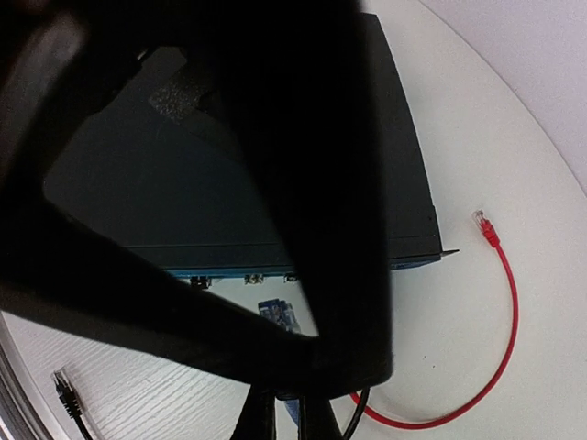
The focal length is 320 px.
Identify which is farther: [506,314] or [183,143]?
[506,314]

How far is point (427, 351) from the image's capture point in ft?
0.834

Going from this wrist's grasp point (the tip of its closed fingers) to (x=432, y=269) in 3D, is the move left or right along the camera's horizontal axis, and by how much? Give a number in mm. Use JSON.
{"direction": "right", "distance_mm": 140}

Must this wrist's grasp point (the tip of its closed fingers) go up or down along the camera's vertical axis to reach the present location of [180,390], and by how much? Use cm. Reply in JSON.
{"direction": "down", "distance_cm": 8.7}

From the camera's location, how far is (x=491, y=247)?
293mm

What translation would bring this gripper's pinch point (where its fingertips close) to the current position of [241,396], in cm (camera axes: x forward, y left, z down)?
(13.3, 3.6, 9.0)

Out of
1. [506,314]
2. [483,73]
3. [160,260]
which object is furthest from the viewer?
[483,73]

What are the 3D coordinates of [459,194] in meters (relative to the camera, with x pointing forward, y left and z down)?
(0.305, -0.187, -0.028)

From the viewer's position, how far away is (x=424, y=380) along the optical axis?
246 millimetres

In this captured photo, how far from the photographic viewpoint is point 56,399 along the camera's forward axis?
20.0 cm

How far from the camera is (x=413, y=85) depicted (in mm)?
342

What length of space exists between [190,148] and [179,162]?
0.014 meters

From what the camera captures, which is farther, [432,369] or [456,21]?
[456,21]

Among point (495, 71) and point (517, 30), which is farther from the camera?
point (495, 71)

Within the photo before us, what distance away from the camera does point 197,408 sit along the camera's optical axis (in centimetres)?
21.9

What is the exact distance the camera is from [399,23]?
379mm

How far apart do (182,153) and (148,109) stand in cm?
5.8

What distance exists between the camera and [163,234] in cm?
21.4

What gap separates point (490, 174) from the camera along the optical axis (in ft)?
1.051

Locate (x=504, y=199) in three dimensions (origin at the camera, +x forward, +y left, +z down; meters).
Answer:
(0.314, -0.260, -0.025)

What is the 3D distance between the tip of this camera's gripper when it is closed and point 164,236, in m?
0.153

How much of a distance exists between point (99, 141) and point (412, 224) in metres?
0.267

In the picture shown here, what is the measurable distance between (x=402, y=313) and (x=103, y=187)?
273 mm

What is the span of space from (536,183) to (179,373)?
468mm

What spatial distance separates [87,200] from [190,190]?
0.280 feet

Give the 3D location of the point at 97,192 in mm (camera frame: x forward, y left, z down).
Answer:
(215, 148, -22)

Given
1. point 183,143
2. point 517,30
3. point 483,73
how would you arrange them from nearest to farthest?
1. point 183,143
2. point 517,30
3. point 483,73
